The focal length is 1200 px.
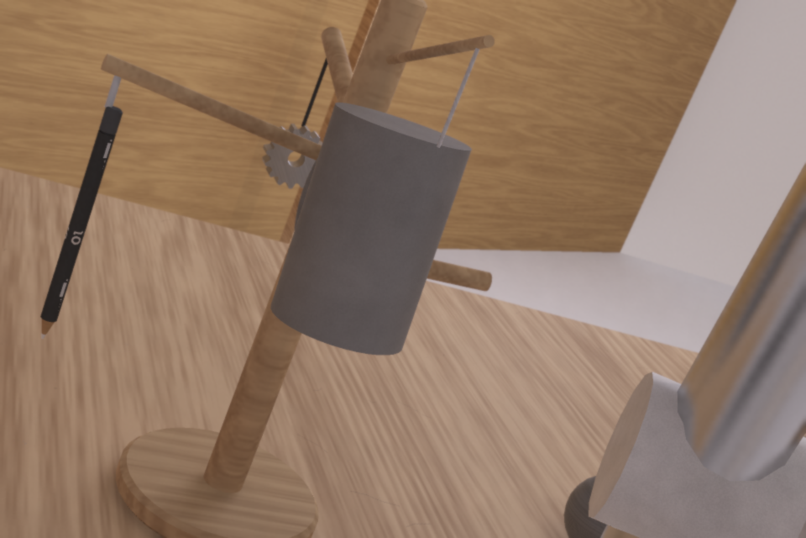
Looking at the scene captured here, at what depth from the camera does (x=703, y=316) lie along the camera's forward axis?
5.418 meters

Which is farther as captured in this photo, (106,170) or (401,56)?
(106,170)

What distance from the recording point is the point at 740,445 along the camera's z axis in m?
0.519

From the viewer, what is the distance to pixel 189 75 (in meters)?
3.469

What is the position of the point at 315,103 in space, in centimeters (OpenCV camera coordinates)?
(-28.4, -53.5, 390.1)

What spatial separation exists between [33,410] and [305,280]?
25.0 cm

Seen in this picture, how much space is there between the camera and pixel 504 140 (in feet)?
15.673

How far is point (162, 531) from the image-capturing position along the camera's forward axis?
628 mm

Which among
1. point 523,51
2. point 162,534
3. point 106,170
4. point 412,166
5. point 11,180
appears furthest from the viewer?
point 523,51

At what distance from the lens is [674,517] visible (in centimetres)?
53.4

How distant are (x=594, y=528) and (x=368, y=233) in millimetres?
330

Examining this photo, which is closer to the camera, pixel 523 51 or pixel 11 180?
pixel 11 180

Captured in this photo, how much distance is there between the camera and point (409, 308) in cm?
54.6

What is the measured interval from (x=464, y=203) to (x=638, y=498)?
4.274m

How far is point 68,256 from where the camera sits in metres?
0.594

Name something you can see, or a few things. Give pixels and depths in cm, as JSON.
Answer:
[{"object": "pen", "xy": [81, 217], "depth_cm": 58.8}]

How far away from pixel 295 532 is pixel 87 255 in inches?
14.74

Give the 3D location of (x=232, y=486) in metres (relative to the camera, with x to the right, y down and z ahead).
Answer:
(-0.095, 0.121, 0.669)
